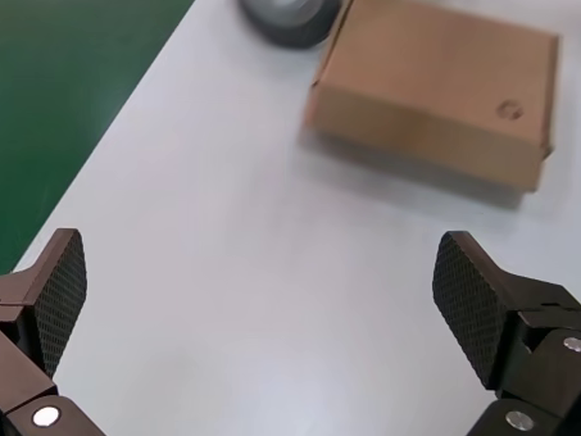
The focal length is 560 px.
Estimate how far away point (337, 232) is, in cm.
50.8
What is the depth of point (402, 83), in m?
0.501
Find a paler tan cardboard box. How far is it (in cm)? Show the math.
Location: (432, 90)
Edges: (325, 50), (551, 116)
Span in pixels = √((551 - 325)² + (116 - 50)²) = 235 px
Physical span ≈ 20.9 cm
Distance from the camera = focal length × physical span / span in pixels = 560 × 20.9 / 235 = 49.8 cm
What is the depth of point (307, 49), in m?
0.609
